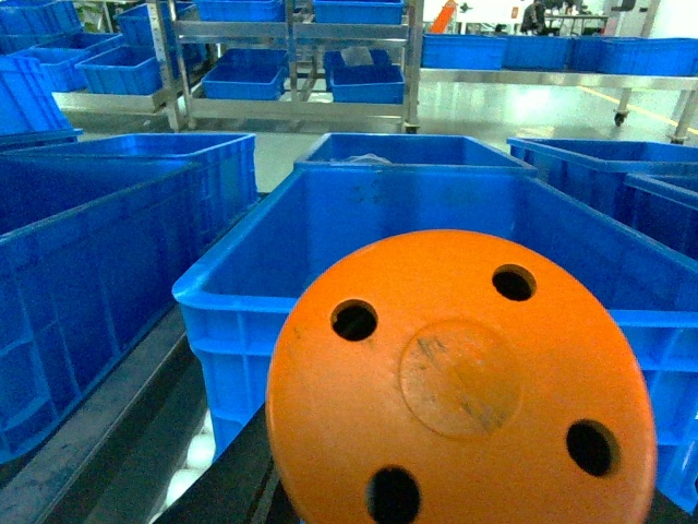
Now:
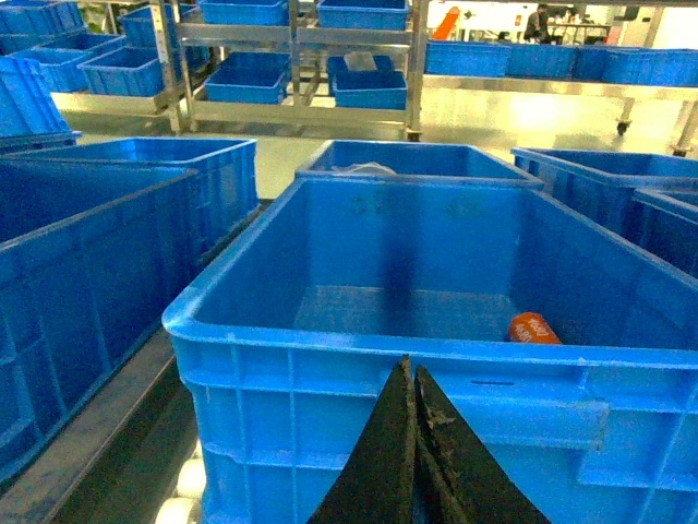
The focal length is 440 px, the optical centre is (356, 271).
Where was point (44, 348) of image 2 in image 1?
[57, 331]
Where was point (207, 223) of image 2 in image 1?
[209, 216]
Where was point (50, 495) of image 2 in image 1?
[68, 465]
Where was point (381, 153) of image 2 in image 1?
[378, 145]
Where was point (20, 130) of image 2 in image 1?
[22, 128]
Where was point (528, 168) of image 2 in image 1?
[524, 157]
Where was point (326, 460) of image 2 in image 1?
hidden
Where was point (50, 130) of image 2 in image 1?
[52, 128]
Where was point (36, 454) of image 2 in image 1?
[53, 431]
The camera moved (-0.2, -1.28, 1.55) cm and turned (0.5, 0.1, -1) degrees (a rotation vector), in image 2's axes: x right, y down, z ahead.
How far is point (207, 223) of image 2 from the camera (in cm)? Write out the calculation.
Match in image 1: (209, 216)
Lens distortion: small
With the camera's turn undone = (209, 216) rotated by (-0.5, -0.1, 1) degrees = (209, 217)
Parallax in y = 217 - 223 = -6 px, too small to triangulate
Estimated depth: about 75.6 cm
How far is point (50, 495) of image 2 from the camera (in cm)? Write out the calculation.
Match in image 1: (68, 465)
Lens distortion: small
With the camera's turn undone = (68, 465) rotated by (-0.5, -0.1, 1) degrees = (62, 465)
Parallax in y = 465 - 495 = -30 px
Pixels from centre = 465 - 271 = 194 px
Depth = (focal length * move down - pixels from centre * move ahead) / parallax = (440 * (-1.28) - 194 * 1.55) / (-30) = (-563.2 - 300.7) / (-30) = -863.9 / (-30) = 28.8 cm
